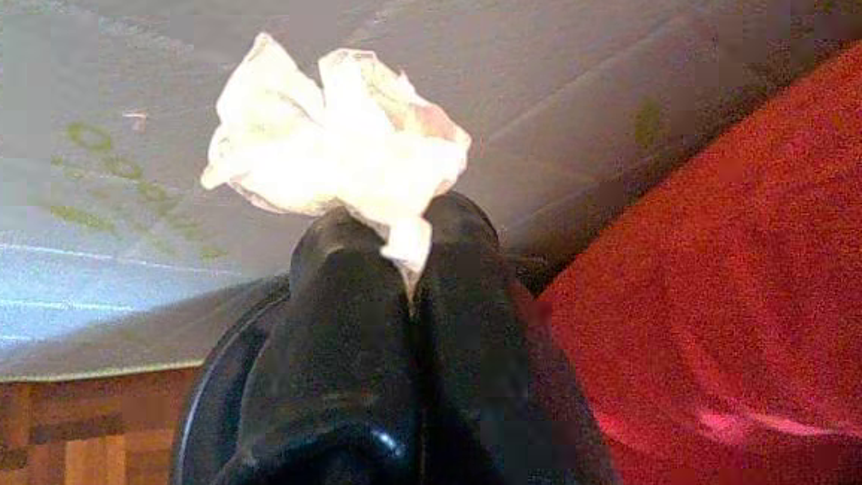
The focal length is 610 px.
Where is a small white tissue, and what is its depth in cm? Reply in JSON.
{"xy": [363, 144], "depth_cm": 8.1}
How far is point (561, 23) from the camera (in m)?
0.231
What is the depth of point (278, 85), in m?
0.085
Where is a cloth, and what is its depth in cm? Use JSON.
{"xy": [707, 318], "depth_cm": 22.8}
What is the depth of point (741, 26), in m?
0.251
